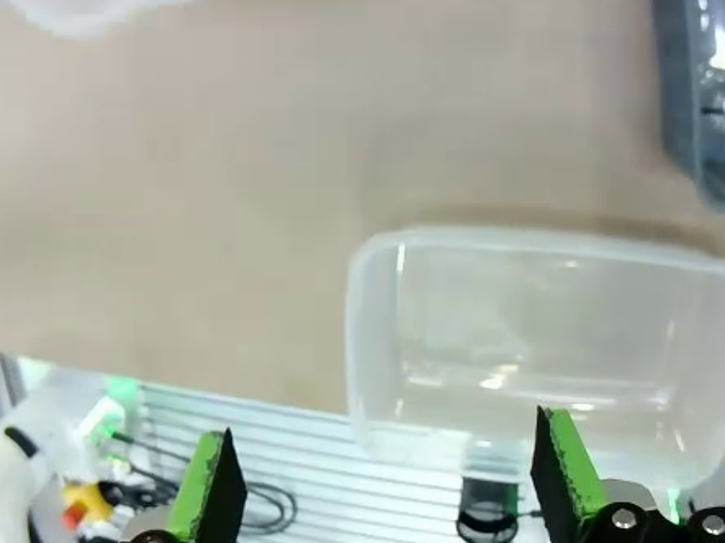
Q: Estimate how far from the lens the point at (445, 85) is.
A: I'd say 48 centimetres.
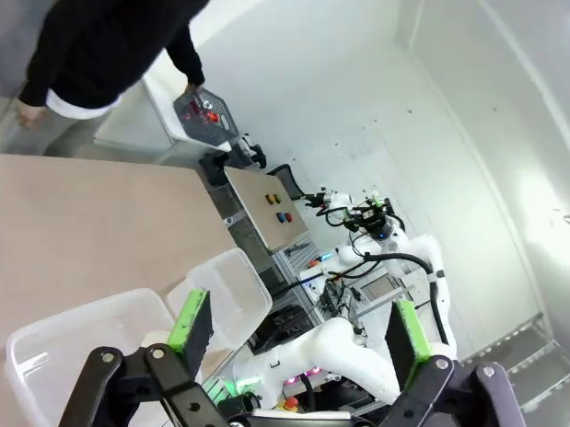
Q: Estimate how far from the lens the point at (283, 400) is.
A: I'd say 100 centimetres.
